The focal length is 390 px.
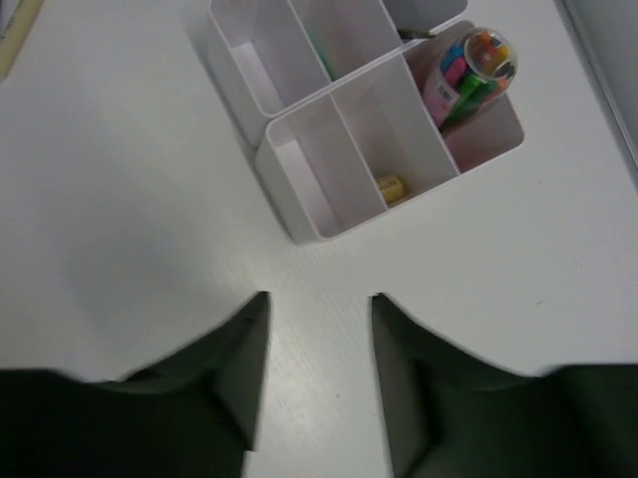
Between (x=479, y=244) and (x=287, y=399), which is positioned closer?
(x=287, y=399)

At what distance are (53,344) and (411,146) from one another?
0.983ft

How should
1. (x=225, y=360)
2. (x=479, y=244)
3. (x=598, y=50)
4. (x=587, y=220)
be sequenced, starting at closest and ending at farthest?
1. (x=225, y=360)
2. (x=479, y=244)
3. (x=587, y=220)
4. (x=598, y=50)

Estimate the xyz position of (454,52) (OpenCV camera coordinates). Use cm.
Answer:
(7.8, -11.7, 23.7)

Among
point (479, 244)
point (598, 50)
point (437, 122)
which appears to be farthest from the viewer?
point (598, 50)

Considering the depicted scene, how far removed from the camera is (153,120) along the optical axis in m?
0.315

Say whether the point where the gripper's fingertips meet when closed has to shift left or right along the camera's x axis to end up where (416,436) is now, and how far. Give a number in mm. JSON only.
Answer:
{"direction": "right", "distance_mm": 17}

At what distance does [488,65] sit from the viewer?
23.4 centimetres

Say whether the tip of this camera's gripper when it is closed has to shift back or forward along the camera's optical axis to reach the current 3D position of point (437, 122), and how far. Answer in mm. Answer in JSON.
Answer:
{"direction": "forward", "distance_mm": 122}

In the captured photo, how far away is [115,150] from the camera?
0.997 feet

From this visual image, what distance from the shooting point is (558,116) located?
459 mm

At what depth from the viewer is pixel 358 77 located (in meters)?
0.269

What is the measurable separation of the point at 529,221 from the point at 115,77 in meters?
0.425

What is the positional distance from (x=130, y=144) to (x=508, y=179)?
374 mm

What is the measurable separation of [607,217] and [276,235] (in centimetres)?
40.4

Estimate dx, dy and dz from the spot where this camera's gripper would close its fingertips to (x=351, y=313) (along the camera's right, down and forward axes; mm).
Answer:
(26, 41, 205)

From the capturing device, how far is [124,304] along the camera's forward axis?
29.6 centimetres

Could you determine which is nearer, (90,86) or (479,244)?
(90,86)

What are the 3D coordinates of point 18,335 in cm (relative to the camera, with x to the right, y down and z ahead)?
(-21.7, 6.4, 27.3)

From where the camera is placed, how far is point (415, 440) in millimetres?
60

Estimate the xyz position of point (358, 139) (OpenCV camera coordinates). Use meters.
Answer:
(0.030, -0.096, 0.361)

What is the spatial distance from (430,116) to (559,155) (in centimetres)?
27.6

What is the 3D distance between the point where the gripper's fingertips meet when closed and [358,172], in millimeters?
155

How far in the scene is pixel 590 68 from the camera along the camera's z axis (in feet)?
1.631

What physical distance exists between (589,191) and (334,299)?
34.6 cm

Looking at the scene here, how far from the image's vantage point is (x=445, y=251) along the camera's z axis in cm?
39.2

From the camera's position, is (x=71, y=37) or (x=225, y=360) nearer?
(x=225, y=360)
